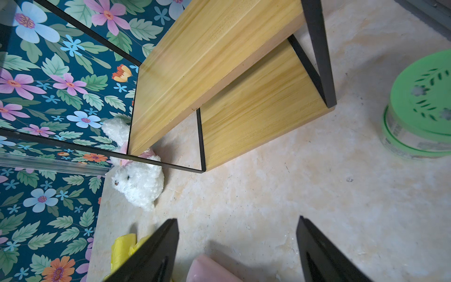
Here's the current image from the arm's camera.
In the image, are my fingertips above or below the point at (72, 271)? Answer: above
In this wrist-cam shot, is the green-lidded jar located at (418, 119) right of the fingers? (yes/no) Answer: yes
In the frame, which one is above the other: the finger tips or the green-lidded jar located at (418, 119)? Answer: the green-lidded jar located at (418, 119)
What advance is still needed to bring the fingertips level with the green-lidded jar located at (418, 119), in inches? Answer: roughly 2.2 inches
